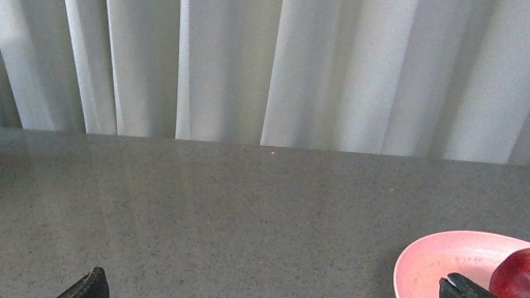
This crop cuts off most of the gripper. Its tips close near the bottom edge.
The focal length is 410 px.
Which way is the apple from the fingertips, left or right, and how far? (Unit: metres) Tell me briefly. Looks like 0.249 m right.
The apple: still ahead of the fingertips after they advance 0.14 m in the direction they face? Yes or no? Yes
